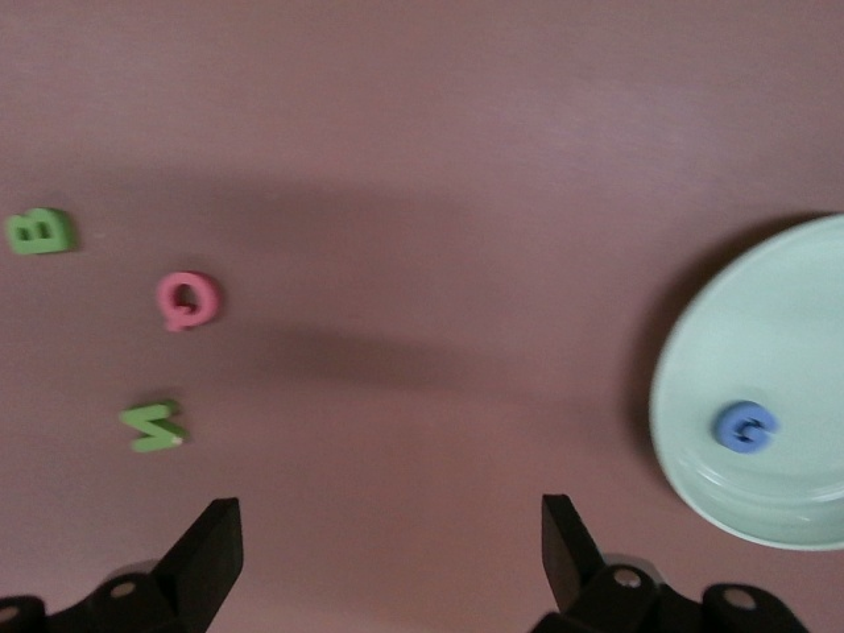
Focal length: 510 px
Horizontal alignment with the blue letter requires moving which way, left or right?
right
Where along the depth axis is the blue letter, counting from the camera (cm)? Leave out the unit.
29.8
